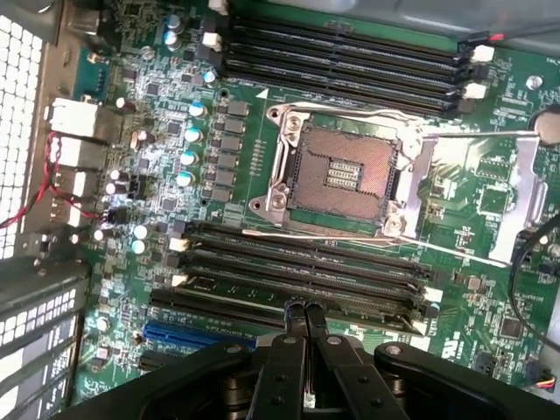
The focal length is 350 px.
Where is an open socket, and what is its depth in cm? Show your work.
Location: (341, 171)
Endpoints: (273, 163), (425, 176)
Size in pixels = sqrt((425 - 273)**2 + (176 - 163)**2) = 153 px
Real size ~ 8.7 cm
Distance = focal length * real size / size in pixels = 350 * 8.7 / 153 = 19.9 cm
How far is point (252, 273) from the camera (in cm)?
20.8
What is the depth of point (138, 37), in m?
0.205
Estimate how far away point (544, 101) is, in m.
0.198
